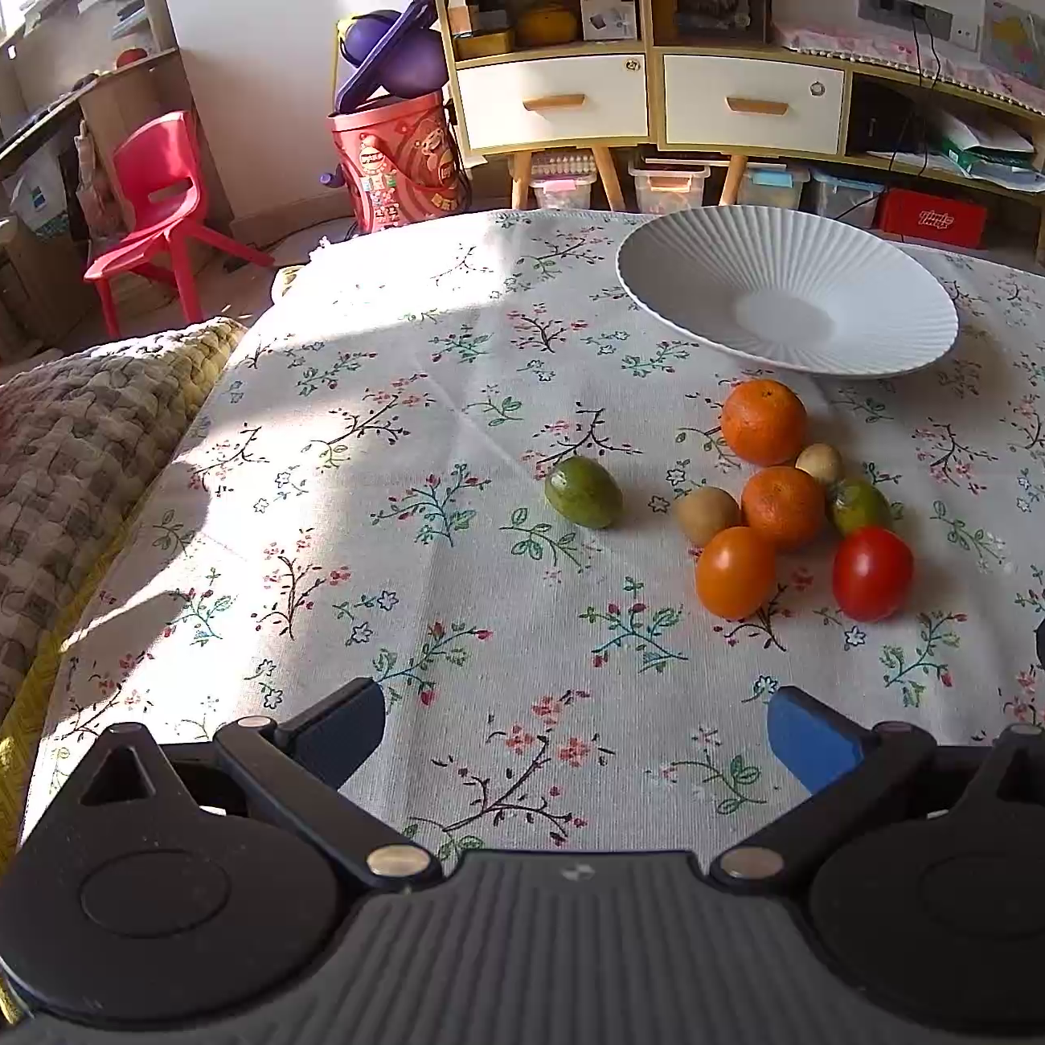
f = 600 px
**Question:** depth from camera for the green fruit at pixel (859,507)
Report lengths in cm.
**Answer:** The green fruit at pixel (859,507) sits about 22.9cm away.

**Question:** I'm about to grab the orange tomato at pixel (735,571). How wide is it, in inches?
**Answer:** Best guess: 1.2in.

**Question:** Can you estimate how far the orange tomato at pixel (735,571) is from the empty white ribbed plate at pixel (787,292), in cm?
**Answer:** About 24.9cm apart.

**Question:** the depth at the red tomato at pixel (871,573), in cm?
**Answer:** Somewhere near 20.7cm.

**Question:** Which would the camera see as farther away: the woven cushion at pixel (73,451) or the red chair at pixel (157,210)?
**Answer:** The red chair is further.

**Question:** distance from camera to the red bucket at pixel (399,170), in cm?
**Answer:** 103.6cm from the camera.

